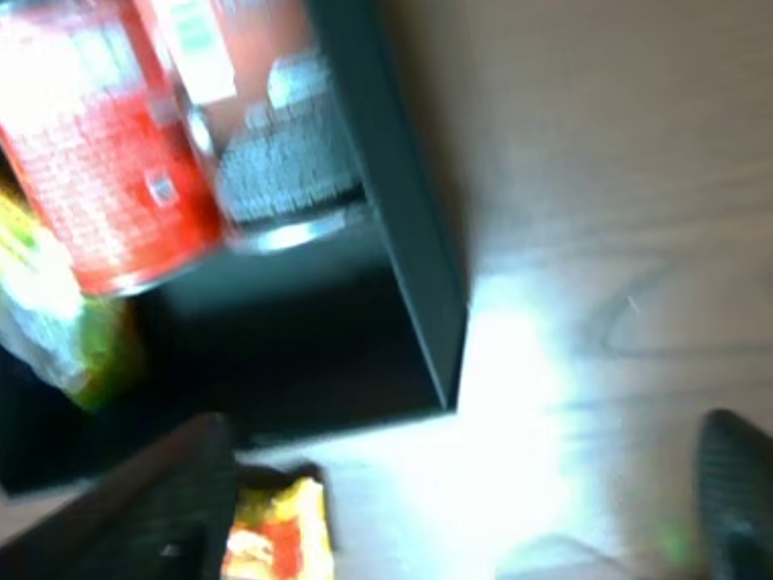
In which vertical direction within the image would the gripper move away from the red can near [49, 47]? Down.
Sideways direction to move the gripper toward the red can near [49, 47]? Left.
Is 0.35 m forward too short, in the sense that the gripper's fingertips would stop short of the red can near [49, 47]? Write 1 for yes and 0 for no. 0
